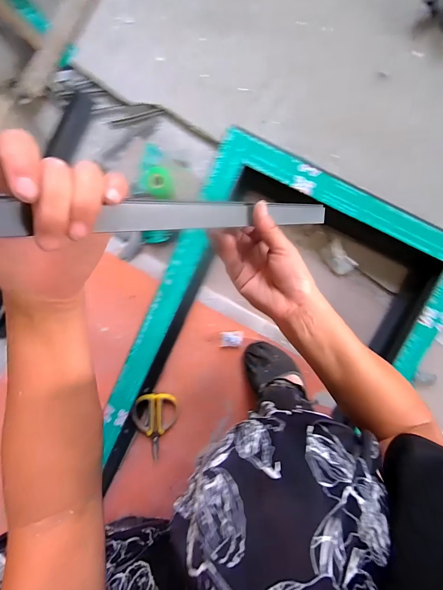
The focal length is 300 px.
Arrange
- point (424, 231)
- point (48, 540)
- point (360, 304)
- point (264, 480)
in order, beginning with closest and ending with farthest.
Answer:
1. point (264, 480)
2. point (48, 540)
3. point (424, 231)
4. point (360, 304)

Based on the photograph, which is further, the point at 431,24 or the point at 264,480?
the point at 431,24

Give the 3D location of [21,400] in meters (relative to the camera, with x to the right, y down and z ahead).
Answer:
(-0.169, 0.089, 0.250)

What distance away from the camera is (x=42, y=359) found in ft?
0.806

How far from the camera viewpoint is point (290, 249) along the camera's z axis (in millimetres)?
312

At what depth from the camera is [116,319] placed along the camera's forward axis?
58.6cm

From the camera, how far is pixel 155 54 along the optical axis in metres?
0.521

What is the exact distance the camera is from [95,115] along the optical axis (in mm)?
532

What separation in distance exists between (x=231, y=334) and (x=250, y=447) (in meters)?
0.387

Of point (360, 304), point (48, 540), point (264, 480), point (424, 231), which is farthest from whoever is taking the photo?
point (360, 304)

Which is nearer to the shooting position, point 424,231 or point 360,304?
point 424,231

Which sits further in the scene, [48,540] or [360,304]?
[360,304]

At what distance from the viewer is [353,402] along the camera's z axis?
34.1 cm

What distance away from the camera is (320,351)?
0.330 m

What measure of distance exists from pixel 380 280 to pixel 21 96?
2.486ft

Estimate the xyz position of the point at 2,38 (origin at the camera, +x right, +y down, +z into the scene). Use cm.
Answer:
(-38.8, -45.5, 52.6)

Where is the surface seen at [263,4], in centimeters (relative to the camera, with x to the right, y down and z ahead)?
(7.2, -50.4, 51.4)

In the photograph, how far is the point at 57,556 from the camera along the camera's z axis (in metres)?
0.236

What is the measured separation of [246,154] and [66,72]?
1.173ft

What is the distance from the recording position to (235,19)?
20.31 inches

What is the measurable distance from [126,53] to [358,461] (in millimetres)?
674

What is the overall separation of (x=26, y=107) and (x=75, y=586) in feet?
2.195

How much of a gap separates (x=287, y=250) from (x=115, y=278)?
1.192ft
